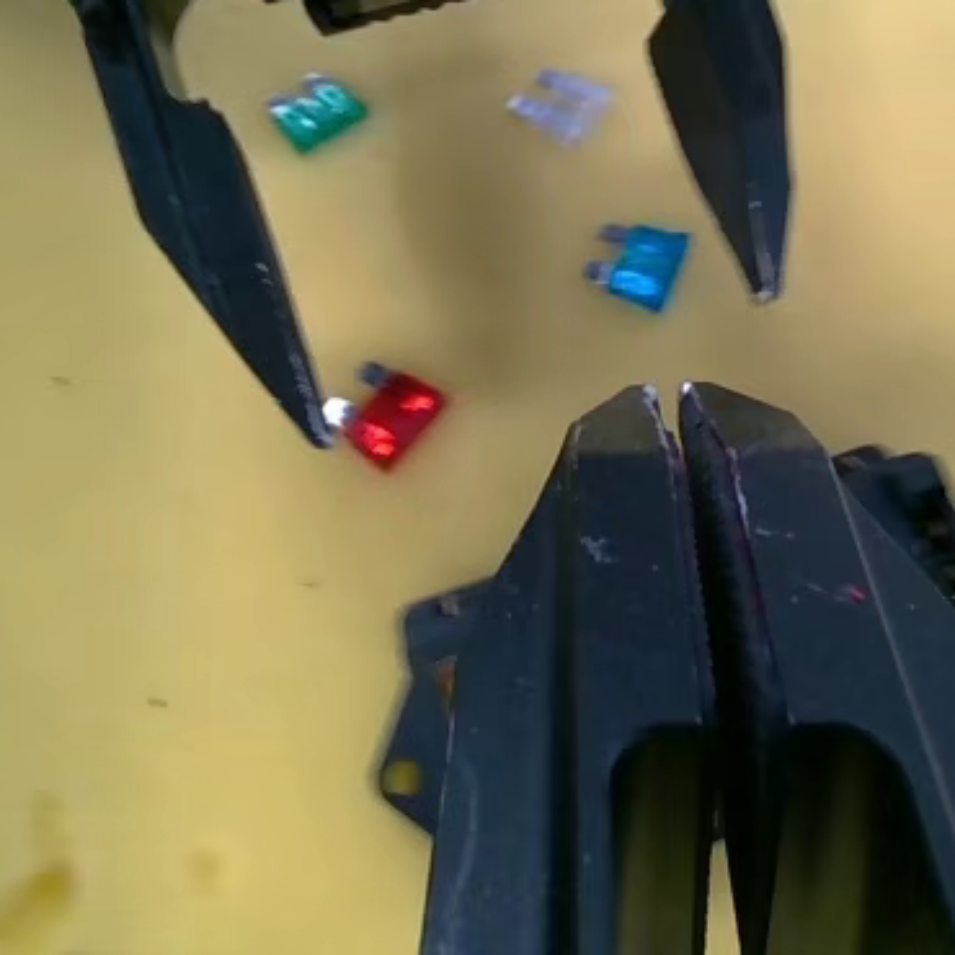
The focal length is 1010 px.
- Determine the physical width of the green fuse located at <313, 112>. Report lengths in cm.
- Roughly 1.9cm.
- open gripper how much for the grey fuse located at <558, 107> (cm)?
- About 1.9cm, judging by the image.
- Tell me the distance between the camera and the grey fuse located at <558, 107>. Report lengths in cm.
- Roughly 23.6cm.
- Work out how far the green fuse located at <313, 112> is from the camera's viewpoint. Report lengths in cm.
- 22.7cm or so.
- Work out how far the grey fuse located at <558, 107> is from the green fuse located at <313, 112>. Report lengths in cm.
- 5.6cm or so.
